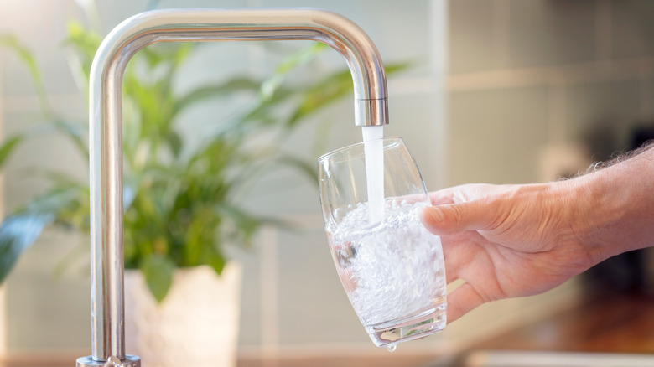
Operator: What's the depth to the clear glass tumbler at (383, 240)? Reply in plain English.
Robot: I'd say 60.7 cm.
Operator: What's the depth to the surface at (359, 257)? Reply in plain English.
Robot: I'd say 61.7 cm.
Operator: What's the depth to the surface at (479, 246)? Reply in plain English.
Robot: I'd say 78.1 cm.
